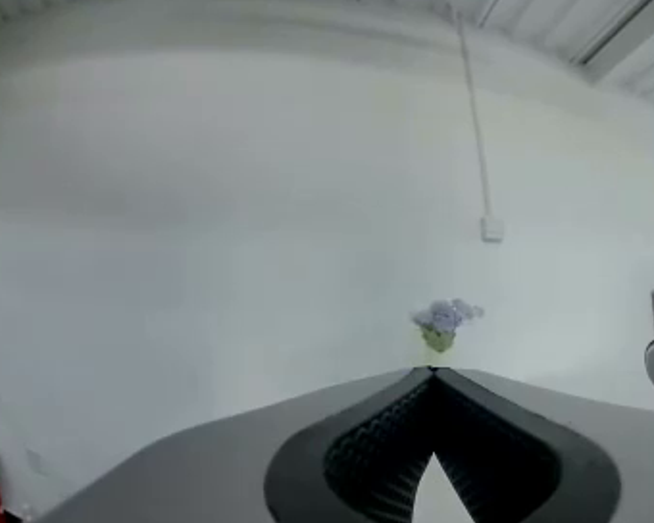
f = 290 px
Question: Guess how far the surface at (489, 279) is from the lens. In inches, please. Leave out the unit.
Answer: 36.7

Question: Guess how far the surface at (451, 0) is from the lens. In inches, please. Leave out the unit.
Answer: 42.0

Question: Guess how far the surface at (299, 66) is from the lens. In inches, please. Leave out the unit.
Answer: 43.7

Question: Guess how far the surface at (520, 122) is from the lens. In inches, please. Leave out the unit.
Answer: 41.9

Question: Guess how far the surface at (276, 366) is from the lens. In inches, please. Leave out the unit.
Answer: 35.5

